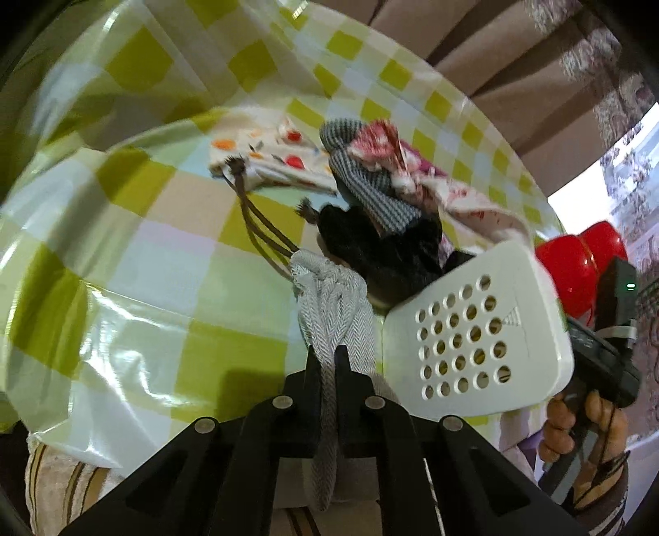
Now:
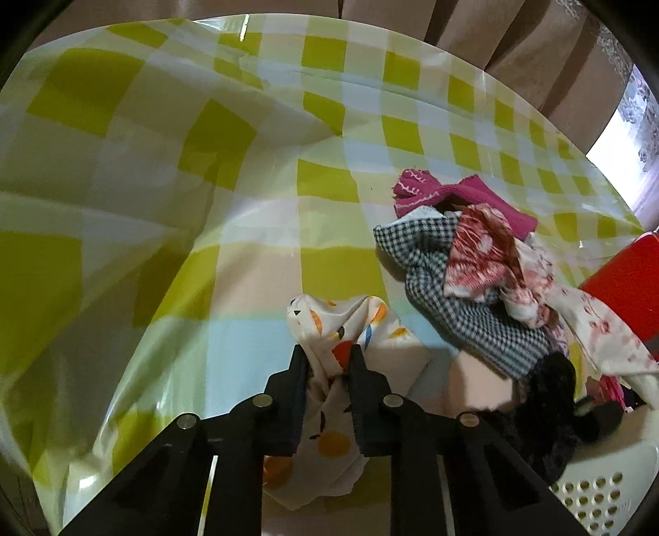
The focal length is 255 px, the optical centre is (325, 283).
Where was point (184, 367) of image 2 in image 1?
[180, 147]
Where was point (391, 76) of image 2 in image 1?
[386, 76]
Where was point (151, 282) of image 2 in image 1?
[183, 109]
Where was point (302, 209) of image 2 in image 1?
[283, 118]
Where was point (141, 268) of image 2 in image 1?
[184, 99]
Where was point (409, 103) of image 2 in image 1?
[391, 98]
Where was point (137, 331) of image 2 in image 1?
[162, 125]
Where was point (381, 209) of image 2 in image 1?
hidden
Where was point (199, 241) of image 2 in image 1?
[217, 108]
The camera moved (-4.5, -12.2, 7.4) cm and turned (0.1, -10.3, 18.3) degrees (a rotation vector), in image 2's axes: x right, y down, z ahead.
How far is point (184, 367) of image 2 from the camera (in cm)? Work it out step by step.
In image 1: (180, 147)
Lens distortion: too large to triangulate
Estimated depth: about 11.7 cm
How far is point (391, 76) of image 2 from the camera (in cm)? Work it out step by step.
In image 1: (386, 76)
Lens distortion: too large to triangulate
Estimated depth: about 25.5 cm
